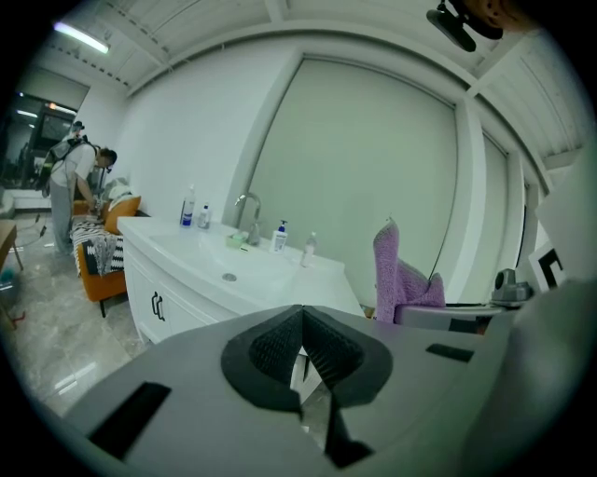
### How much is the distance from the sink cabinet @ 187,279 to the purple cloth @ 400,283?
A string stretched from the sink cabinet @ 187,279 to the purple cloth @ 400,283 would measure 41.9 cm.

### What's the front-to-back distance from the purple cloth @ 400,283 to the surface at 399,206, relative to the camera?
The camera's distance to the surface at 399,206 is greater than its distance to the purple cloth @ 400,283 by 68.8 cm.

### how far behind the sink cabinet @ 187,279, depth-wise, is the surface at 251,246?
Relative to the camera, the surface at 251,246 is deeper than the sink cabinet @ 187,279 by 39.5 cm.

### How far from the surface at 254,110 is the surface at 361,150?
The segment joining the surface at 361,150 and the surface at 254,110 has a length of 75.3 cm.

